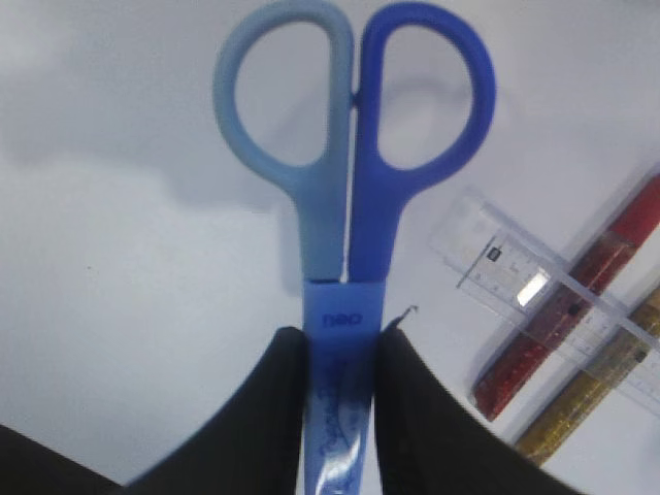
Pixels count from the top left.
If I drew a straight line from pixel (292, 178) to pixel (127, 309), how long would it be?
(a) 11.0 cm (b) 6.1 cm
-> (a) 11.0 cm
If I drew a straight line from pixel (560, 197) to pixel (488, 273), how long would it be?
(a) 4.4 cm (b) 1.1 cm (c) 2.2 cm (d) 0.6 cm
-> (a) 4.4 cm
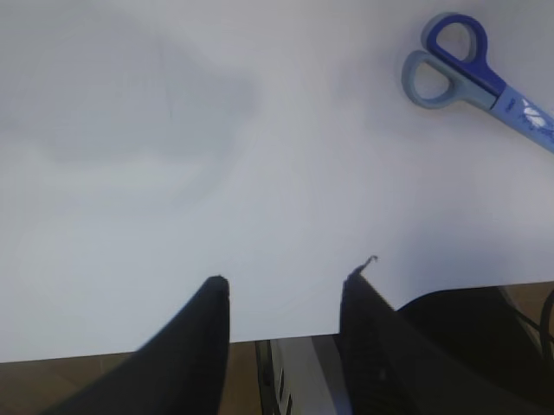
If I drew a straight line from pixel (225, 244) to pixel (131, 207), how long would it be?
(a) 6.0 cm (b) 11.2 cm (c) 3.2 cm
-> (a) 6.0 cm
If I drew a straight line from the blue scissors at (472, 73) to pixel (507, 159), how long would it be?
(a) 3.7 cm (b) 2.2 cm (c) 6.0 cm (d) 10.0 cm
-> (c) 6.0 cm
